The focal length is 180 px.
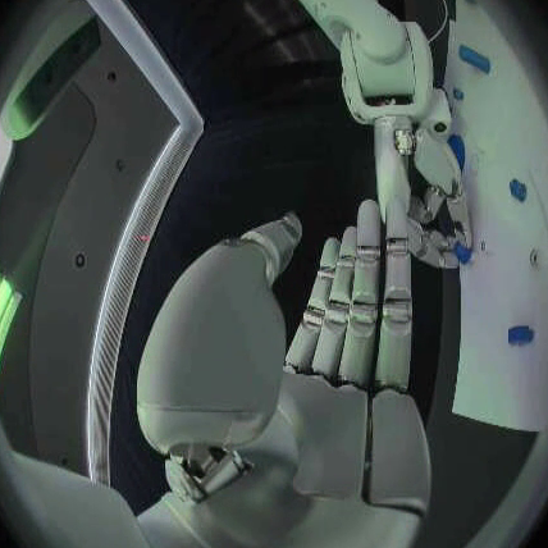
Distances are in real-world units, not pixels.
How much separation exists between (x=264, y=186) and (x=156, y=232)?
3.048 feet

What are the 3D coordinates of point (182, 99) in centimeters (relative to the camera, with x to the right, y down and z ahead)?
(-87.5, -132.7, 118.5)

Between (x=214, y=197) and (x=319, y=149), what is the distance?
2.105 feet

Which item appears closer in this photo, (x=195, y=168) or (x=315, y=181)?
(x=315, y=181)

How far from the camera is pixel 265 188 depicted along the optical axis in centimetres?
83.6

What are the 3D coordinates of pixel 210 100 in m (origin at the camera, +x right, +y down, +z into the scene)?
(-0.594, -1.293, 1.240)

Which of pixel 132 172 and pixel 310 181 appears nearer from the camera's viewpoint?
pixel 310 181

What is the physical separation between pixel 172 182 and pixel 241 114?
75.1 cm

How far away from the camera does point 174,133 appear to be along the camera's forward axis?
1283 millimetres

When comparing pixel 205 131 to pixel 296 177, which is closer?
pixel 296 177

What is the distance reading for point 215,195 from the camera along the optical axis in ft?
3.21

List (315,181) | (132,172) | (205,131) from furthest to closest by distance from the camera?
(205,131), (132,172), (315,181)

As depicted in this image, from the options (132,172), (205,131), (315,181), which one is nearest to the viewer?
(315,181)

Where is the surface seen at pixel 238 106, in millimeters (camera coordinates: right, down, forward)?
(-313, -1181, 1240)

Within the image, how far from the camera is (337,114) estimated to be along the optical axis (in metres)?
0.81

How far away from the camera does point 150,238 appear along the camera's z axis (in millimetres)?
1166

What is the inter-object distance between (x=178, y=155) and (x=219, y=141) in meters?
0.45

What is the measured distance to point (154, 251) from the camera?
1.10m

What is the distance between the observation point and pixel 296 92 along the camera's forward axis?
995 millimetres

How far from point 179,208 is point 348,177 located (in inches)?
43.44

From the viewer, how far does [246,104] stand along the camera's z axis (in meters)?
1.20

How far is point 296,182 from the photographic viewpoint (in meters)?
0.77

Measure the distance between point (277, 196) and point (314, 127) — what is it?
0.44 metres
